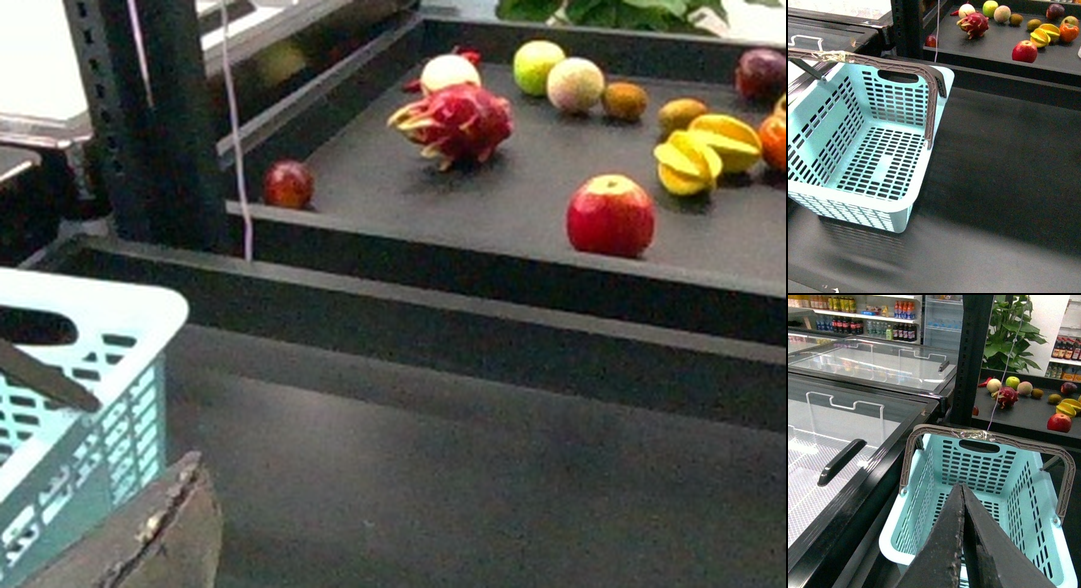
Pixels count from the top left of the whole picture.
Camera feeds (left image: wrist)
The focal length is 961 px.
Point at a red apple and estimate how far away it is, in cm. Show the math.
Pixel: (609, 217)
Edges: (569, 209), (655, 220)
Apparent size = sqrt((655 - 569)^2 + (220 - 209)^2) = 87 px
True size ≈ 9.1 cm
Distance from the camera = focal length * true size / apparent size = 961 * 9.1 / 87 = 100.5 cm
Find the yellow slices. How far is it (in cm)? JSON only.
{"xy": [705, 152], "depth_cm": 114.1}
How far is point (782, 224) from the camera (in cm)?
108.5
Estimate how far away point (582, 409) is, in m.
0.807
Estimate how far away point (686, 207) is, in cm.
112.2
